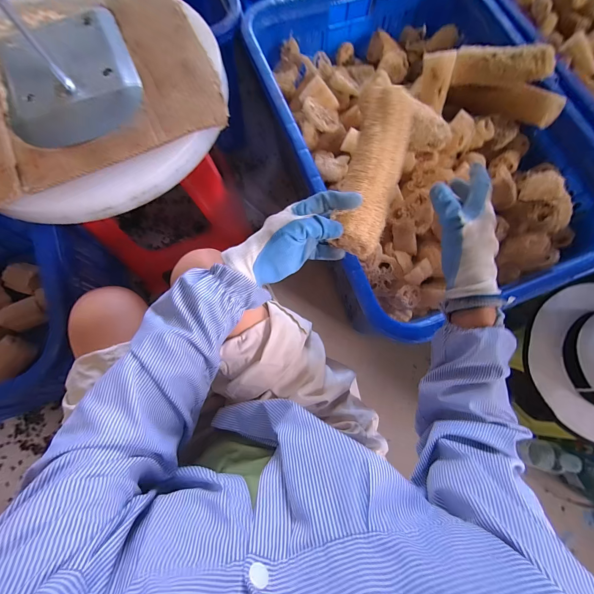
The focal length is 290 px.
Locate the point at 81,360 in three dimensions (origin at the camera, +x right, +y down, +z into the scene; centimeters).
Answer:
(-28.3, 8.4, 39.7)

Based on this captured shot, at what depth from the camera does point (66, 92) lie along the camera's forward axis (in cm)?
44.7

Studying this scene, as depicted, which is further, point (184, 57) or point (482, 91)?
point (482, 91)

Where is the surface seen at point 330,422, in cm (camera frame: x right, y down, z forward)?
(5.0, 18.1, 42.3)

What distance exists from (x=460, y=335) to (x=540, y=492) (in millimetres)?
797

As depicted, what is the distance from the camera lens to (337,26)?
2.447 ft

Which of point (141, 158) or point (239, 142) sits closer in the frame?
point (141, 158)

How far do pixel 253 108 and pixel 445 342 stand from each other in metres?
1.125

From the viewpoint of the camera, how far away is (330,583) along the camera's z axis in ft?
0.568

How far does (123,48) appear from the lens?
47.4 cm

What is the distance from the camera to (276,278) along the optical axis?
1.223 feet

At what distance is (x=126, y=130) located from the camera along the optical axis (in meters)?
0.444

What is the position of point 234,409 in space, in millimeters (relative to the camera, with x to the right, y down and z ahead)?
(-78, 141, 372)

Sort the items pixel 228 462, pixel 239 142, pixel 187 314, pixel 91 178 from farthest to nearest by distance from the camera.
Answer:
pixel 239 142
pixel 91 178
pixel 228 462
pixel 187 314

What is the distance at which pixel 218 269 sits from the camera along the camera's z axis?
0.335 meters

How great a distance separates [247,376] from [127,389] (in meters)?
0.139

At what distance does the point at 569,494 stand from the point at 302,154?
1.088 metres

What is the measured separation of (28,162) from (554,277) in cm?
84.4

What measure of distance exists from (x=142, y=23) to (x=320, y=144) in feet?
1.201

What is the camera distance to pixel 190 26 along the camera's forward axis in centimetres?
48.4

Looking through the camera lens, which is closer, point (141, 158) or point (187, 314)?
point (187, 314)

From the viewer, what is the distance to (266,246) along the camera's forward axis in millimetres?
339

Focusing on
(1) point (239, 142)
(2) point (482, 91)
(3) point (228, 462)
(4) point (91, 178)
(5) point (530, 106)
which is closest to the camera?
(3) point (228, 462)
